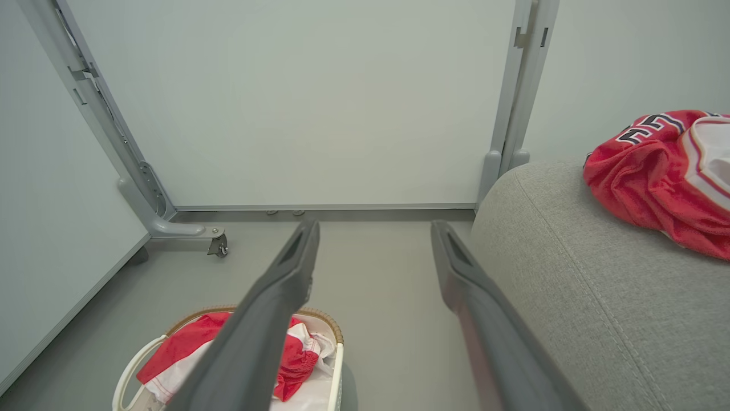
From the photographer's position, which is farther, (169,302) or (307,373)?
(169,302)

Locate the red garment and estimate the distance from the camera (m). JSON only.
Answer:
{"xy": [655, 177], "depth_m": 0.244}

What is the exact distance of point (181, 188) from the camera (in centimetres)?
84.3

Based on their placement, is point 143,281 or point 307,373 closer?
point 307,373

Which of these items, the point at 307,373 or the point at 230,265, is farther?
the point at 230,265

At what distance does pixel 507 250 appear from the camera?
0.37m

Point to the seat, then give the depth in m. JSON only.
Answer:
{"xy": [570, 286], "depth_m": 0.267}

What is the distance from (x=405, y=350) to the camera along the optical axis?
21.22 inches

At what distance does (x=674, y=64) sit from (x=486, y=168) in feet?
1.42

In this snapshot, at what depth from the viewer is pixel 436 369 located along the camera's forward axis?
50.5 cm

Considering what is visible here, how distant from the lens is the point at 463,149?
0.70m

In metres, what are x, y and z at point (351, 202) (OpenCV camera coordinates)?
(-0.040, -0.003, 0.825)

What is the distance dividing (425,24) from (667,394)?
63.4 centimetres

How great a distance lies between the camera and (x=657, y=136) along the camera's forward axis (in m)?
0.26

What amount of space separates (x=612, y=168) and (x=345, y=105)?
52.8 centimetres

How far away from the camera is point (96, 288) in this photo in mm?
624

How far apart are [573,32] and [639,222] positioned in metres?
0.49

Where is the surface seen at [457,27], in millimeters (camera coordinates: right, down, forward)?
(188, -359, 562)

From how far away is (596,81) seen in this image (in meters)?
0.59
